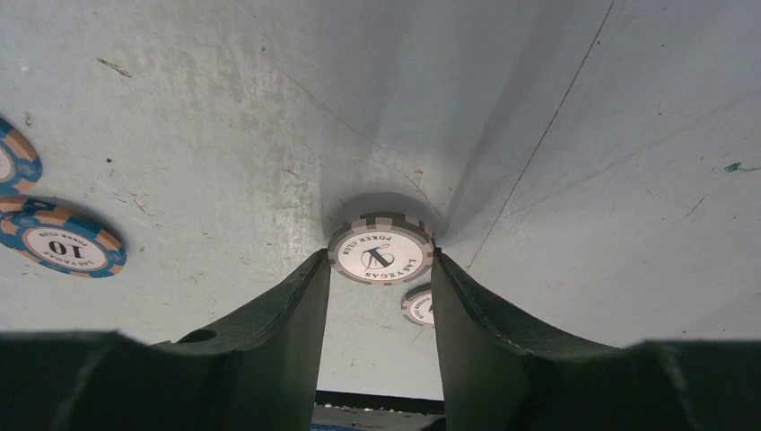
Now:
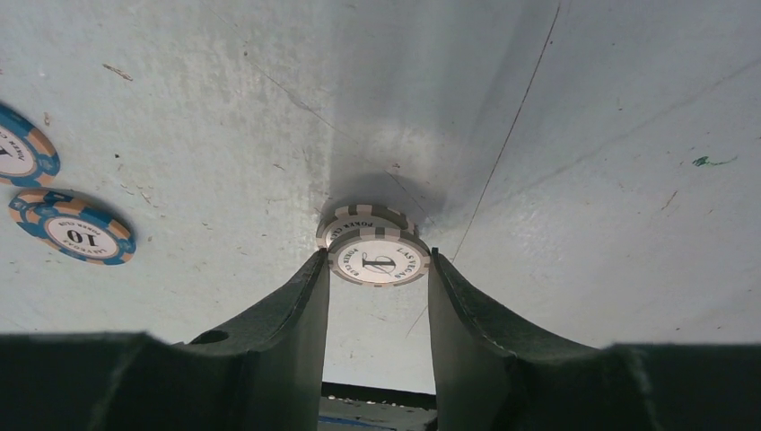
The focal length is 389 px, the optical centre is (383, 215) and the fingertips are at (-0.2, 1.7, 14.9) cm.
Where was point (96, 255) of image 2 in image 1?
[81, 267]
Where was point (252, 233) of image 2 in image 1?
[256, 242]
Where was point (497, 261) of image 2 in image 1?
[513, 269]
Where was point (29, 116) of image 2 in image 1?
[8, 115]
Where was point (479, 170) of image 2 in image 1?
[506, 176]
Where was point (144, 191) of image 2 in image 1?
[139, 198]
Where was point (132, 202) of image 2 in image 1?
[124, 210]
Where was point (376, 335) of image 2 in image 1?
[380, 343]
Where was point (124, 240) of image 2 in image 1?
[114, 251]
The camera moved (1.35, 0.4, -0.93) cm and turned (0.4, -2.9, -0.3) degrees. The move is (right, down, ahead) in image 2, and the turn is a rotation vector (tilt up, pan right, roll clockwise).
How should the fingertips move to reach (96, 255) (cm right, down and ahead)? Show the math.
In image 1: (81, 267)
Lens distortion: small
Corrected for the turn = (81, 267) rotated by (-0.4, 2.9, 0.3) degrees = (111, 266)
Parallax in x = 111 - 96 = 15 px
Pixels from centre = 111 - 383 = -272 px
Depth = (focal length * move right - pixels from centre * move ahead) / parallax = (389 * 1.35 - (-272) * (-0.93)) / 15 = (525.15 - 252.96) / 15 = 272.19 / 15 = 18.1 cm
Right of the camera ~ -13.6 cm
Down from the camera ~ 1.9 cm
From the fingertips = (right, down, depth) - fingertips = (-13.6, 1.9, 18.1) - (-0.2, 1.7, 14.9) = (-13.4, 0.2, 3.2) cm
Between the fingers? no
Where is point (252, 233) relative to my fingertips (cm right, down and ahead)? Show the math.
In image 1: (256, 242)
Lens distortion: small
Corrected for the turn = (256, 242) rotated by (-0.4, 2.9, 0.3) degrees = (277, 244)
Parallax in x = 277 - 252 = 25 px
Pixels from centre = 277 - 383 = -106 px
Depth = (focal length * move right - pixels from centre * move ahead) / parallax = (389 * 1.35 - (-106) * (-0.93)) / 25 = (525.15 - 98.58) / 25 = 426.57 / 25 = 17.1 cm
Right of the camera = (x - centre x) * depth / focal length = (252 - 383) * 17.1 / 389 = -5.8 cm
Down from the camera = (y - centre y) * depth / focal length = (233 - 215) * 17.1 / 389 = 0.8 cm
From the fingertips = (right, down, depth) - fingertips = (-5.8, 0.8, 17.1) - (-0.2, 1.7, 14.9) = (-5.6, -0.9, 2.2) cm
Between the fingers? no
